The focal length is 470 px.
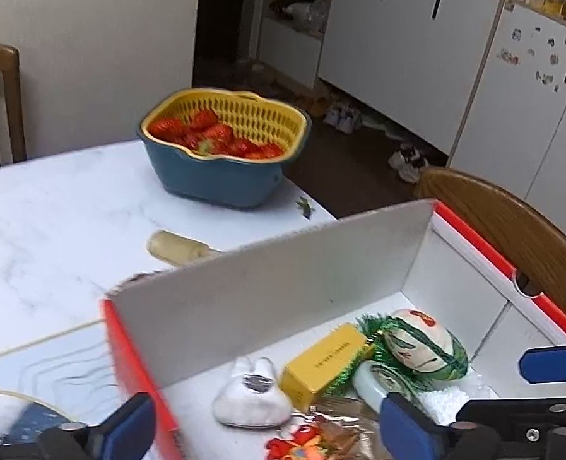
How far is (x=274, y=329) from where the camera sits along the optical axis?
0.367 metres

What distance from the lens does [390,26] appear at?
216.9 centimetres

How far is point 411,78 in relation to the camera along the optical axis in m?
2.160

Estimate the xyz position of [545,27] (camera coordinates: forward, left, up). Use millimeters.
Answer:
(1539, -1029, 831)

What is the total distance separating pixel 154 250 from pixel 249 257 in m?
0.167

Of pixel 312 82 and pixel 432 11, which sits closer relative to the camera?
pixel 432 11

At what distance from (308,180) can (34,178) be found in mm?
1645

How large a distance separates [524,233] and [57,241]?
1.883ft

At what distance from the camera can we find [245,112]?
59.2 cm

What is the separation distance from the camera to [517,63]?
66.47 inches

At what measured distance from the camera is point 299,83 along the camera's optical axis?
2868 millimetres

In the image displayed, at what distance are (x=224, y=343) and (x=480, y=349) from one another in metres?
0.221

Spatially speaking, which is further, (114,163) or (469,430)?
(114,163)

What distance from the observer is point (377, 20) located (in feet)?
7.275

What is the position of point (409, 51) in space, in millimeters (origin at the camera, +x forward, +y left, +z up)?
(2123, -607, 875)

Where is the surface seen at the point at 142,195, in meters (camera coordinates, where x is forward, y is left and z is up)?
(0.519, 0.158, 0.041)

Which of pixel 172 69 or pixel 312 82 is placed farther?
pixel 312 82

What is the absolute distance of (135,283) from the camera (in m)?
0.260

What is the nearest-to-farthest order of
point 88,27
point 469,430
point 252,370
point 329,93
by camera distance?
point 469,430 < point 252,370 < point 88,27 < point 329,93

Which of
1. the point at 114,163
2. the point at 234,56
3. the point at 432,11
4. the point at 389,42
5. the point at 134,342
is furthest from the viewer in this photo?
the point at 234,56

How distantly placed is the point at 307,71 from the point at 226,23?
0.717 m

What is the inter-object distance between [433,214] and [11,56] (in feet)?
3.261

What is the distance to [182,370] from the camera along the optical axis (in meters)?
0.328
